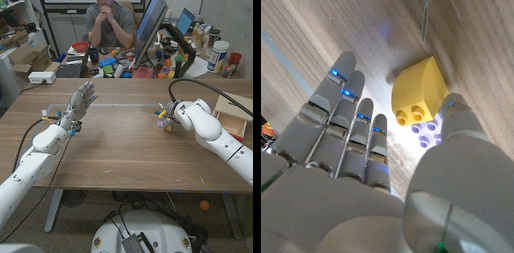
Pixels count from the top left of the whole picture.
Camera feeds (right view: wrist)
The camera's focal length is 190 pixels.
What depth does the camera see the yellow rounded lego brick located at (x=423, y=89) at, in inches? 5.1in, roughly.
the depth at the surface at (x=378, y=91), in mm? I'd say 204mm.
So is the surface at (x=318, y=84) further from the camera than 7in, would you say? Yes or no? Yes.
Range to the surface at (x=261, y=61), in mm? I'd estimate 293mm.
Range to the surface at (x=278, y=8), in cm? The camera is 20.8cm from the surface at (x=278, y=8).
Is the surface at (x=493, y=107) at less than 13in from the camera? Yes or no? Yes.
